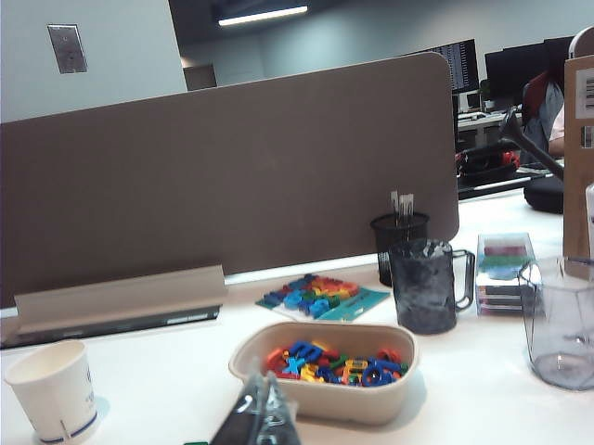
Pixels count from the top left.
### What lateral offset do the fingertips have to make up to be aligned with the cup near [50, 380]? Use centimetres.
left by 22.6

### How far is it, along the gripper's heading, from the fingertips to the cup near [50, 380]? Use centimetres. Number only.
18.8

